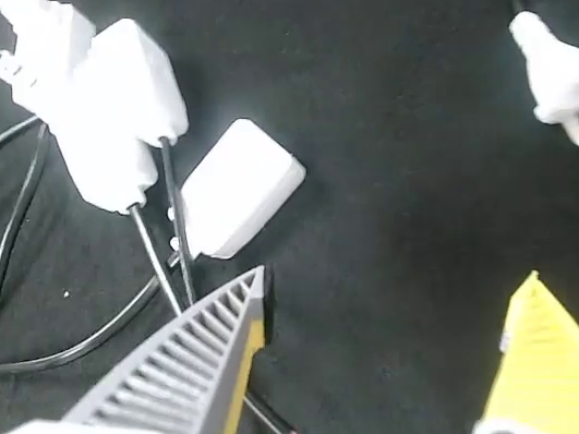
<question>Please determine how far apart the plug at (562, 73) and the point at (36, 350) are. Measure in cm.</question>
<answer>23.3 centimeters</answer>
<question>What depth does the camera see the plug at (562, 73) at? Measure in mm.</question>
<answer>161 millimeters</answer>
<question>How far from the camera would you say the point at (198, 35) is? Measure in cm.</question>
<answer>22.7 centimeters</answer>
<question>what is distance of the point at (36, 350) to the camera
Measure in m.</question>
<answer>0.220 meters</answer>
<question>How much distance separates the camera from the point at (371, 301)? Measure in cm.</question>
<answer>18.0 centimeters</answer>
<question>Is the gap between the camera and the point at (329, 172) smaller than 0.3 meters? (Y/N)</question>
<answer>Y</answer>
